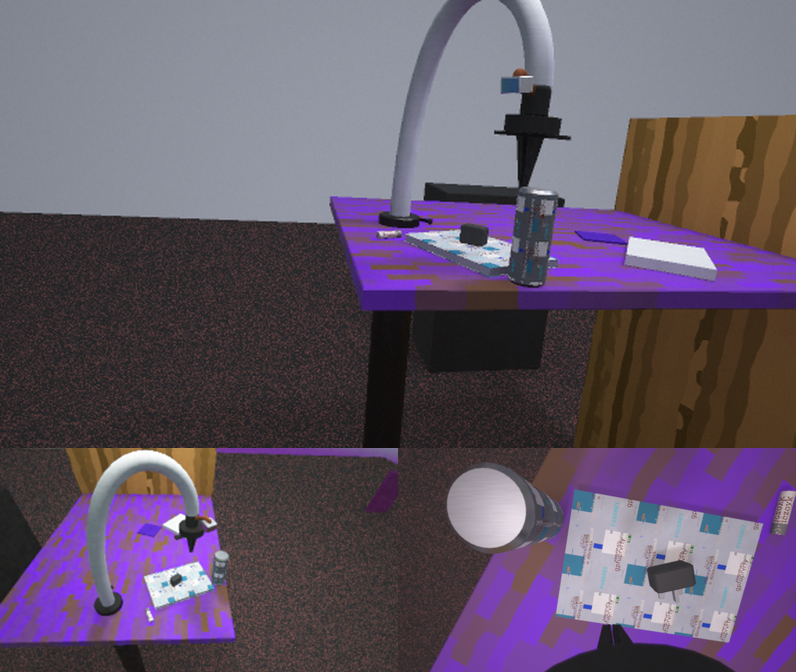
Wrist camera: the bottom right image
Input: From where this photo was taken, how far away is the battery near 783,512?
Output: Approximately 24.6cm
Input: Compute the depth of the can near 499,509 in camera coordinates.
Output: Approximately 12.1cm
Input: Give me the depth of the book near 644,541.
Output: Approximately 24.6cm
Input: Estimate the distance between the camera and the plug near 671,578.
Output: Approximately 21.9cm
